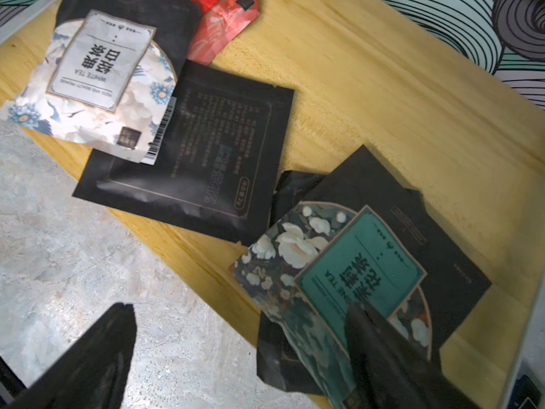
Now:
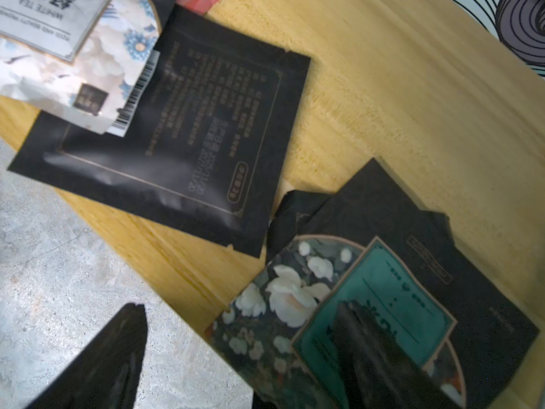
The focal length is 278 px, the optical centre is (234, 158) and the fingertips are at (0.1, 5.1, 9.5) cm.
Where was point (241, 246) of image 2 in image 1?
[247, 241]
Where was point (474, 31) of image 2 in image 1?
[443, 52]
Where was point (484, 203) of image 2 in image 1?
[455, 199]
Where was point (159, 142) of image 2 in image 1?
[180, 166]
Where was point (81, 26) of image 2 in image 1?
[119, 84]
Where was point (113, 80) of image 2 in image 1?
[144, 122]
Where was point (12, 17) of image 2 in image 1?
[71, 83]
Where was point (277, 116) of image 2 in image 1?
[270, 139]
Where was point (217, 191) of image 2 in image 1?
[226, 200]
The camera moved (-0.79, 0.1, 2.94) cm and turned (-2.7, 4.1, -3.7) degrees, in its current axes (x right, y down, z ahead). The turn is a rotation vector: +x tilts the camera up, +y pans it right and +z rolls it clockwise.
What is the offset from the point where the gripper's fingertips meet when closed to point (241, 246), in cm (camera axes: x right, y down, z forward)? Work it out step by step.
Match in image 1: (247, 241)
Lens distortion: small
With the camera's turn undone = (247, 241) rotated by (2.7, -4.1, 3.7) degrees = (222, 227)
Shift in x = 222 − 241 = -19 px
Pixels from centre = 222 − 234 = -12 px
Depth = (focal length × move right − pixels from centre × move ahead) / shift = (278 × (-0.79) − (-12) × 2.94) / (-19) = (-219.62 − (-35.28)) / (-19) = -184.34 / (-19) = 9.7 cm
Right of the camera ≈ 0.2 cm
Down from the camera ≈ 2.9 cm
Offset = (right, down, depth) − fingertips = (0.2, 2.9, 9.7) − (0.1, 5.1, 9.5) = (0.1, -2.2, 0.2) cm
Between the fingers? no
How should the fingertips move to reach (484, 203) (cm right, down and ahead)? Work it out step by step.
Match in image 1: (455, 199)
Lens distortion: small
With the camera's turn undone = (455, 199) rotated by (2.7, -4.1, 3.7) degrees = (420, 197)
Shift in x = 420 − 484 = -64 px
Pixels from centre = 420 − 234 = 186 px
Depth = (focal length × move right − pixels from centre × move ahead) / shift = (278 × (-0.79) − 186 × 2.94) / (-64) = (-219.62 − 546.84) / (-64) = -766.46 / (-64) = 12.0 cm
Right of the camera = (x − centre x) × depth / focal length = (484 − 234) × 12.0 / 278 = 10.8 cm
Down from the camera = (y − centre y) × depth / focal length = (203 − 158) × 12.0 / 278 = 1.9 cm
Offset = (right, down, depth) − fingertips = (10.8, 1.9, 12.0) − (0.1, 5.1, 9.5) = (10.7, -3.2, 2.5) cm
Between the fingers? no
